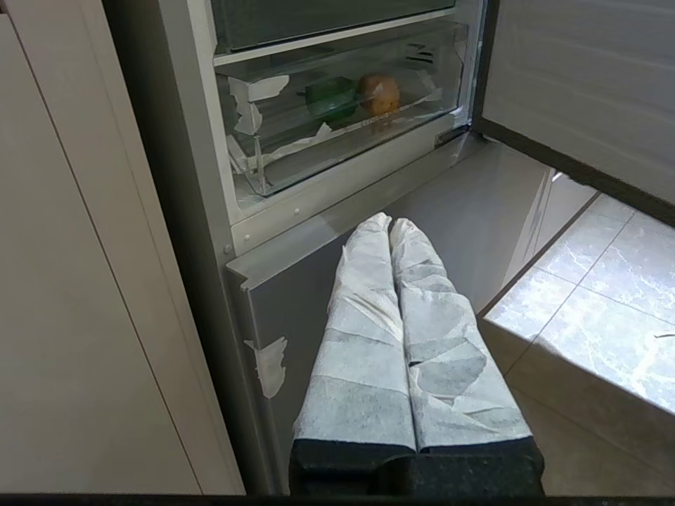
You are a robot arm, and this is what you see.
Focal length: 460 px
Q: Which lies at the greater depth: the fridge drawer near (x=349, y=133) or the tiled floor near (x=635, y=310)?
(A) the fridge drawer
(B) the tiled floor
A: (B)
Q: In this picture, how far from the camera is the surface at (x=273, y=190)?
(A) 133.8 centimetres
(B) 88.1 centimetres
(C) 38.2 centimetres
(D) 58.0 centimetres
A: (D)
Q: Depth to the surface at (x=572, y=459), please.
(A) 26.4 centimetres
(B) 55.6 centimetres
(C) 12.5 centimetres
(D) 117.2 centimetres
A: (D)
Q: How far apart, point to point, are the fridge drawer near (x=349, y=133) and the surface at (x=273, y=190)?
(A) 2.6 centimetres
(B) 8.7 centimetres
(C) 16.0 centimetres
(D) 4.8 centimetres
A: (C)
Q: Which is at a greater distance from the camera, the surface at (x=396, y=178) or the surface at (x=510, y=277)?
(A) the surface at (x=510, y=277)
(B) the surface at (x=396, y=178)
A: (A)
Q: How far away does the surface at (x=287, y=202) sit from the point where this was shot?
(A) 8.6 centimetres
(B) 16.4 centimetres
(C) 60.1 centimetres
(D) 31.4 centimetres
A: (C)
